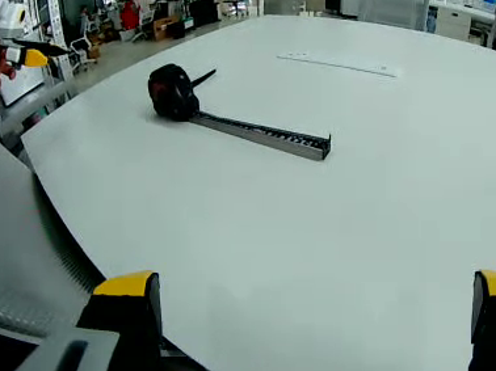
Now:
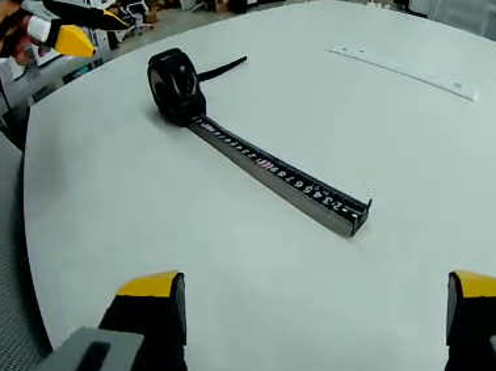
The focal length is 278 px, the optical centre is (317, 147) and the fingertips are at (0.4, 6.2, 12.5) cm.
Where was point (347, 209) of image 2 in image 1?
[316, 144]
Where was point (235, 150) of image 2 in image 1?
[233, 128]
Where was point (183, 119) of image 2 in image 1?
[183, 116]
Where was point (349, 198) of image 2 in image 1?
[316, 138]
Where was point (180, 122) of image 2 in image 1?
[181, 119]
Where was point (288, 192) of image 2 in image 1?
[274, 143]
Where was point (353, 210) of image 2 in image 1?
[320, 144]
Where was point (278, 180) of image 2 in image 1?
[267, 138]
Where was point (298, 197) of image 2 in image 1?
[283, 144]
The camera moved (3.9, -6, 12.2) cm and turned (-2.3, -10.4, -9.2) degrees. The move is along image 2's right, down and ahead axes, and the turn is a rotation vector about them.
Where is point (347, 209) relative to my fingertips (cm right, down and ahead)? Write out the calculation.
In image 1: (316, 144)
Lens distortion: small
Without the rotation = (316, 144) rotated by (2.3, 10.4, 9.2) degrees = (368, 137)
Disparity in y = 137 − 209 = -72 px
Pixels from centre = 137 − 147 = -10 px
Depth = (focal length × move down − pixels from centre × move ahead) / disparity = (278 × (-6) − (-10) × 12.2) / (-72) = (-1668 − (-122)) / (-72) = -1546 / (-72) = 21.5 cm
Right of the camera = (x − centre x) × depth / focal length = (347 − 317) × 21.5 / 278 = 2.3 cm
Down from the camera = (y − centre y) × depth / focal length = (209 − 147) × 21.5 / 278 = 4.8 cm
From the fingertips = (right, down, depth) − fingertips = (2.3, 4.8, 21.5) − (0.4, 6.2, 12.5) = (1.9, -1.4, 9.0) cm
Between the fingers? no
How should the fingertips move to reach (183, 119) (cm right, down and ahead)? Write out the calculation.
In image 1: (183, 116)
Lens distortion: noticeable, but triangulation still works here
Without the rotation = (183, 116) rotated by (2.3, 10.4, 9.2) degrees = (247, 91)
Disparity in x = 247 − 183 = 64 px
Pixels from centre = 247 − 317 = -70 px
Depth = (focal length × move right − pixels from centre × move ahead) / disparity = (278 × 3.9 − (-70) × 12.2) / 64 = (1084.2 − (-854)) / 64 = 1938.2 / 64 = 30.3 cm
Right of the camera ≈ -16.0 cm
Down from the camera ≈ -3.2 cm
From the fingertips = (right, down, depth) − fingertips = (-16.0, -3.2, 30.3) − (0.4, 6.2, 12.5) = (-16.4, -9.4, 17.8) cm
Between the fingers? no
